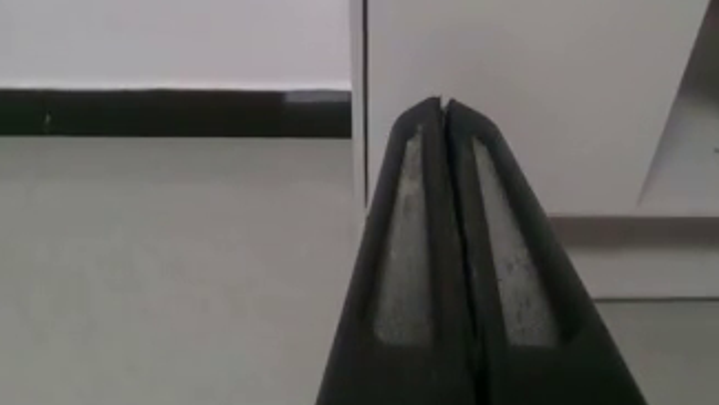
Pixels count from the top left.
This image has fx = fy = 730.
The depth of the spot at pixel (89, 224) is 728 mm.
distance from the spot at pixel (605, 47) to the spot at pixel (213, 171) is roughly 456 mm
The spot at pixel (538, 18) sits 436 mm from the camera.
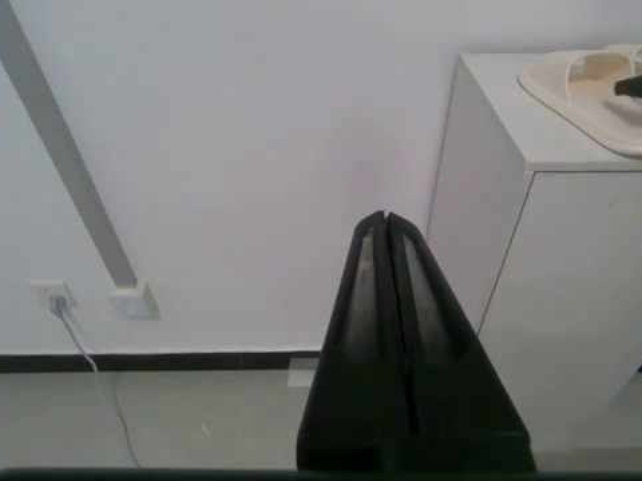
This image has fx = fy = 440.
The depth of the spot at pixel (637, 437) is 682 mm.
distance from the spot at pixel (289, 130) to the spot at pixel (480, 185) is roughly 255 mm
The spot at pixel (289, 130) sits 558 mm from the camera.
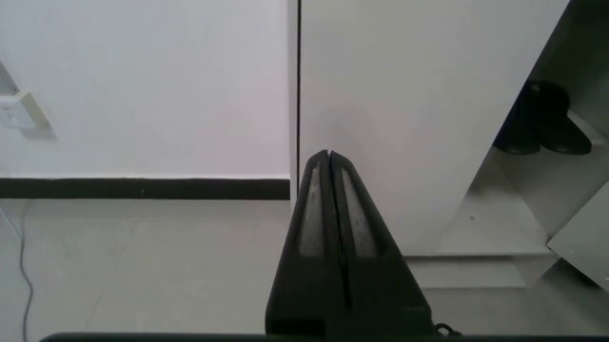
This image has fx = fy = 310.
The depth of the spot at pixel (68, 311) is 531 mm.
distance from the spot at pixel (579, 30) to the spot at pixel (68, 311) is roughly 928 mm
The spot at pixel (197, 88) sits 540 mm from the camera.
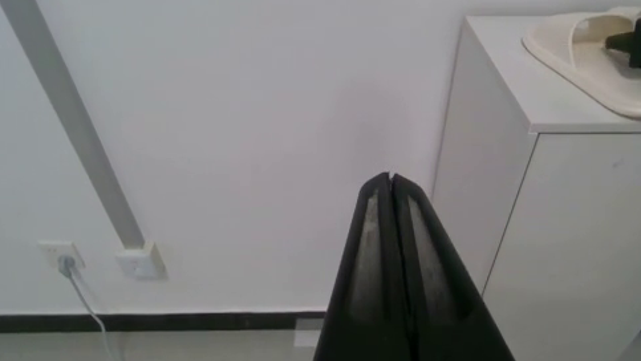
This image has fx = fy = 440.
The depth of the spot at pixel (319, 211) is 697 mm.
distance from the spot at pixel (427, 77) to the spot at pixel (64, 276) is roughly 724 mm
The spot at pixel (211, 214) sits 703 mm from the camera.
